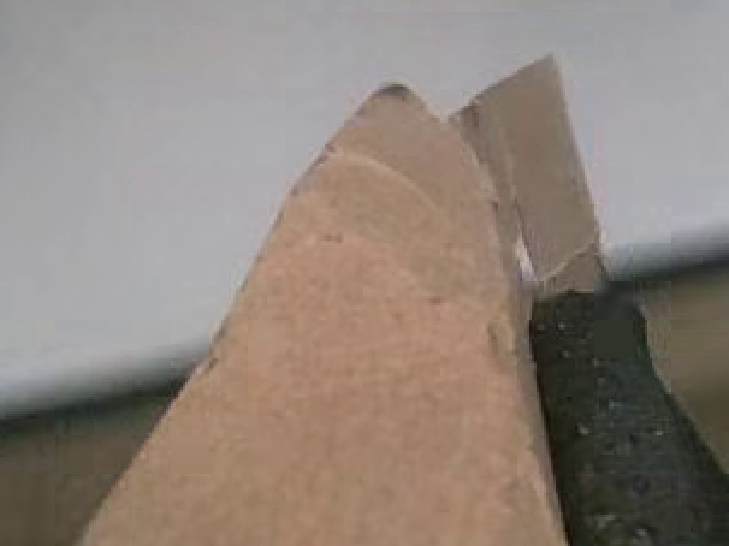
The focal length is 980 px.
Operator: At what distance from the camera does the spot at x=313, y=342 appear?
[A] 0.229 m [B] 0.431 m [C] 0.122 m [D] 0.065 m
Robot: D
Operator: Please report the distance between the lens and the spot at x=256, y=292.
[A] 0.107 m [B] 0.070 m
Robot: B
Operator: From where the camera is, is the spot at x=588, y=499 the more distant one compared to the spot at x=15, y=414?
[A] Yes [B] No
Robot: B
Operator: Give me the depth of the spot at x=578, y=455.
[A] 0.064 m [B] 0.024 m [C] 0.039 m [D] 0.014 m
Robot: A
